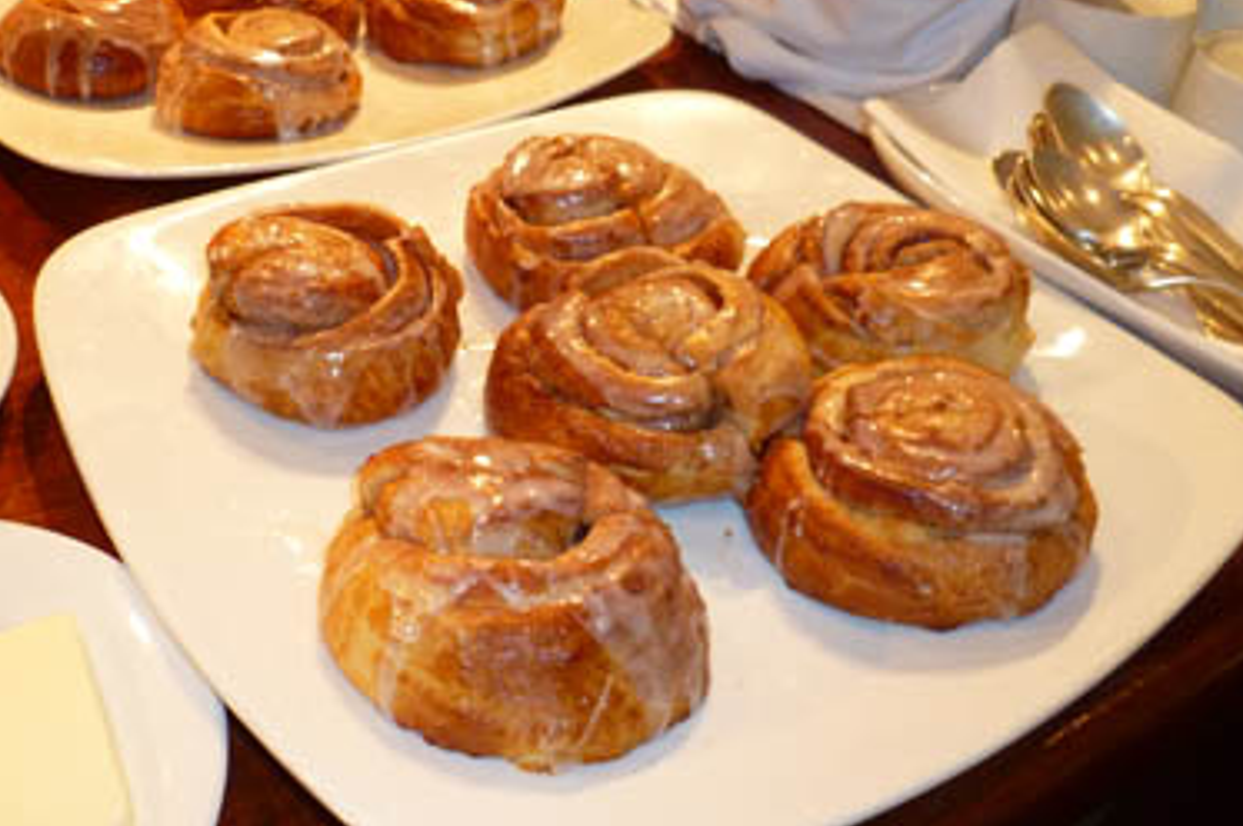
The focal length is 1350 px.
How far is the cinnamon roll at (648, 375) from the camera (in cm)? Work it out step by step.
Opposite edges: (519, 315), (783, 429)
Physical size ≈ 9.7 cm
Apparent size = √((783 - 519)² + (429 - 315)²) = 288 px
Distance from the camera = focal length × physical size / apparent size = 1350 × 9.7 / 288 = 45.5 cm
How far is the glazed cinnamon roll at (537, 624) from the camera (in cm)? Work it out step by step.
Opposite edges: (316, 607), (706, 607)
Physical size ≈ 10.7 cm
Apparent size = 706 - 316 = 390 px
Distance from the camera = focal length × physical size / apparent size = 1350 × 10.7 / 390 = 37.0 cm
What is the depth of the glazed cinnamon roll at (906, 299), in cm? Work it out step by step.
Opposite edges: (747, 277), (1030, 285)
Physical size ≈ 10.4 cm
Apparent size = √((1030 - 747)² + (285 - 277)²) = 283 px
Distance from the camera = focal length × physical size / apparent size = 1350 × 10.4 / 283 = 49.6 cm
